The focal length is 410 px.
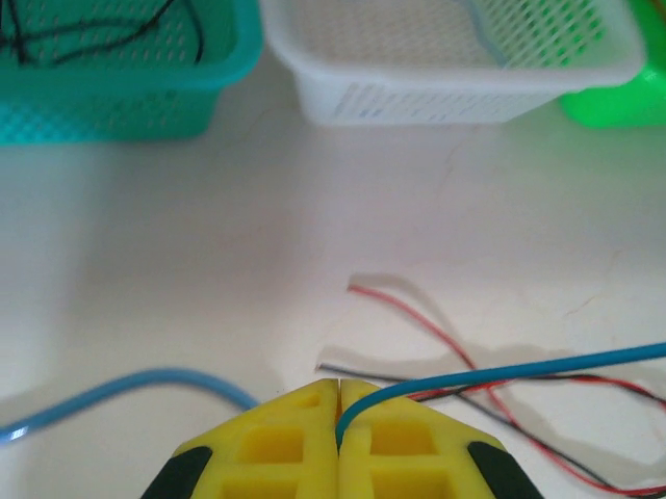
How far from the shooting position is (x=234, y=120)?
1.049ft

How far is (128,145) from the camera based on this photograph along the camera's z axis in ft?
0.970

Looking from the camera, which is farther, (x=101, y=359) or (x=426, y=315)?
(x=426, y=315)

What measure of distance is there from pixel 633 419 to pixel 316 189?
296 mm

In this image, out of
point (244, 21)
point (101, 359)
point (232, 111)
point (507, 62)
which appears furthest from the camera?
point (507, 62)

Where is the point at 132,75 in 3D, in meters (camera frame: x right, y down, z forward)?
(-0.099, -0.085, 0.199)

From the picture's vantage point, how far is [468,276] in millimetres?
317

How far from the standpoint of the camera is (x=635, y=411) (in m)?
0.308

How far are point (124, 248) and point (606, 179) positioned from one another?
413 millimetres

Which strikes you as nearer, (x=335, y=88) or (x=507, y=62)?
(x=335, y=88)

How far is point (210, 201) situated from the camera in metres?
0.295

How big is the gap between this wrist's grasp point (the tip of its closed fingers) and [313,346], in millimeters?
186

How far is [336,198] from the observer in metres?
0.316

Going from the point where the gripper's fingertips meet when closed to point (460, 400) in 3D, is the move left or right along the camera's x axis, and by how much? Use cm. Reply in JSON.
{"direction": "right", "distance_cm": 8.7}

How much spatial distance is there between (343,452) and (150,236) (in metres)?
0.253

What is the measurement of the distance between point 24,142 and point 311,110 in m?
0.195

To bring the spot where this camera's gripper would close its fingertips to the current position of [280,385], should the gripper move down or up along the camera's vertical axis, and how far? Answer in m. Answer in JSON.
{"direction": "down", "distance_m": 0.053}

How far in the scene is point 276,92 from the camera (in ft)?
1.101

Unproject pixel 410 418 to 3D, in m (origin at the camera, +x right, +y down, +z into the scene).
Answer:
(0.014, 0.030, 0.072)

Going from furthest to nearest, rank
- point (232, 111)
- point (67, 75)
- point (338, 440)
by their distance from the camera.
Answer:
point (232, 111), point (67, 75), point (338, 440)

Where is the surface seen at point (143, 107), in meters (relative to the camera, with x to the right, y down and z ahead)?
(-0.110, -0.082, 0.235)

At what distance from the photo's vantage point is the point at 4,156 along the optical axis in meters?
0.275

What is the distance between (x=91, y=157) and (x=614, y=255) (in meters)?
0.426

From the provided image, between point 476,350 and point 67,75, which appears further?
point 476,350

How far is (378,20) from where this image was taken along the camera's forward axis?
376 millimetres

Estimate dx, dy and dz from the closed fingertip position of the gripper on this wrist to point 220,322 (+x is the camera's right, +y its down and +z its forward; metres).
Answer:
(-0.076, 0.014, 0.176)

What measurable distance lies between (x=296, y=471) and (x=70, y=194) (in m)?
0.286
